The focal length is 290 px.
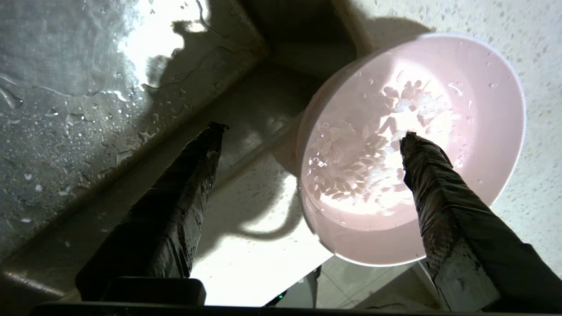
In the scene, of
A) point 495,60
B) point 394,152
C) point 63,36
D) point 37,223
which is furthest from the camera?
point 37,223

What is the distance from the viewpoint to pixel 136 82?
332 mm

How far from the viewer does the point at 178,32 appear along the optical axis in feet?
1.055

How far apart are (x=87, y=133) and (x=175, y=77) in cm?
12.5

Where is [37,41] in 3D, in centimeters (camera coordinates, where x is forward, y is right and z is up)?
(29.2, -25.2, 12.5)

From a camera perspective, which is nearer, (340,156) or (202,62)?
(340,156)

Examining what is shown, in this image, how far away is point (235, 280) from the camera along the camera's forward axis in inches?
8.14

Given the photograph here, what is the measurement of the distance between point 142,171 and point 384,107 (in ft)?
1.055

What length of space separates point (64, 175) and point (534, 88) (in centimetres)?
49.4

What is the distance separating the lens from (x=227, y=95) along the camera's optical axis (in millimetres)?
349

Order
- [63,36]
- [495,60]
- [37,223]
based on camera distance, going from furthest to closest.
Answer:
[37,223], [63,36], [495,60]

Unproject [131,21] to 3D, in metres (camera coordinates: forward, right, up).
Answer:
(0.307, -0.163, 0.152)

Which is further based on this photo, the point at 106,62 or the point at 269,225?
the point at 106,62

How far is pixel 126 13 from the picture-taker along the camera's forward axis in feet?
0.995

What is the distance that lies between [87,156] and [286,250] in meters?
0.290

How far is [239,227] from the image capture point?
0.190 meters

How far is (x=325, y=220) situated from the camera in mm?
167

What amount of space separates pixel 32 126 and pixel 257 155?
1.027 ft

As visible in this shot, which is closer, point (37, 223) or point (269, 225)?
point (269, 225)

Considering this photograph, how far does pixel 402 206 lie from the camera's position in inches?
6.92

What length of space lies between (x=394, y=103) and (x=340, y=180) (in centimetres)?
5.1

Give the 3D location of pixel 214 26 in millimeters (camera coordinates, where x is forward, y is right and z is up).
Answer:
(327, -77, 156)

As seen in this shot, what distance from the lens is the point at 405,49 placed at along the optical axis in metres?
0.128
